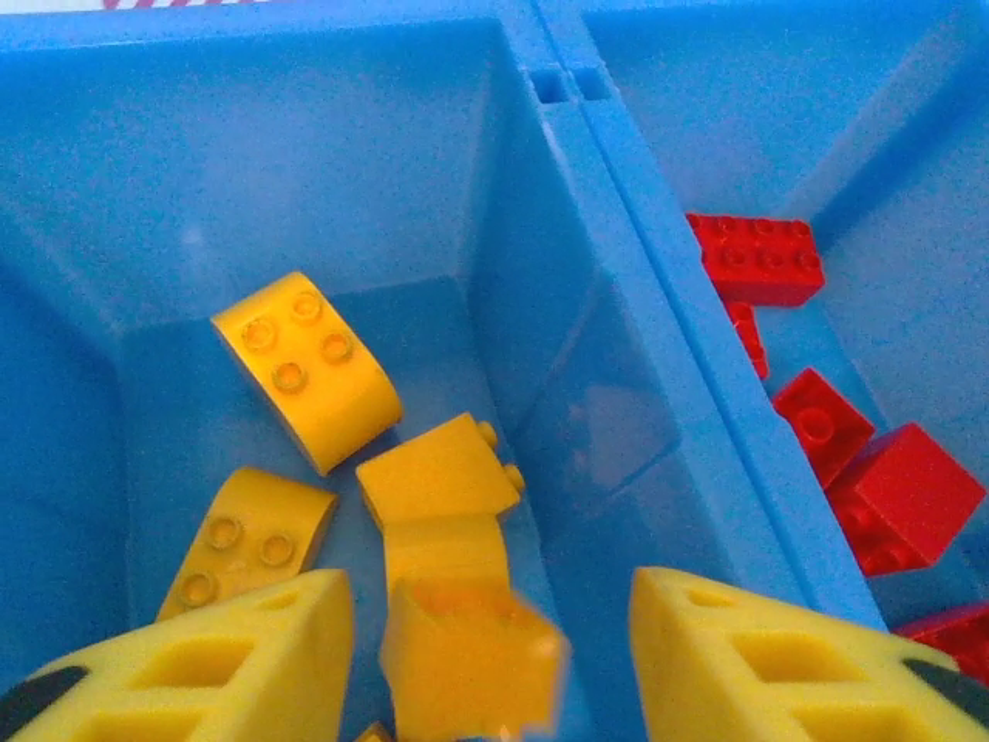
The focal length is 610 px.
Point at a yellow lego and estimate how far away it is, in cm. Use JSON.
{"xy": [334, 398], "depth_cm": 17.7}
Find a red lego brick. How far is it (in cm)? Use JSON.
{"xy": [832, 432], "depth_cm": 20.9}
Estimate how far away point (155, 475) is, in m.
0.197
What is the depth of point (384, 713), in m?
0.177
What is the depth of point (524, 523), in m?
0.205
